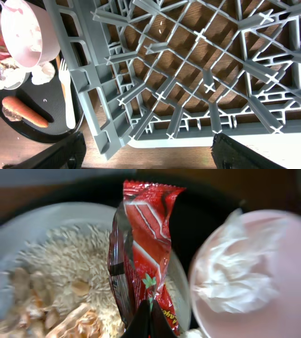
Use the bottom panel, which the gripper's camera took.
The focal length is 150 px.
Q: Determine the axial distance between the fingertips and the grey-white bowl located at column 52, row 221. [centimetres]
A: 5.7
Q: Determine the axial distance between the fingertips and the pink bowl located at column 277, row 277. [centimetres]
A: 4.7
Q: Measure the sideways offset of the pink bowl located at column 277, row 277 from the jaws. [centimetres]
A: right by 11.9
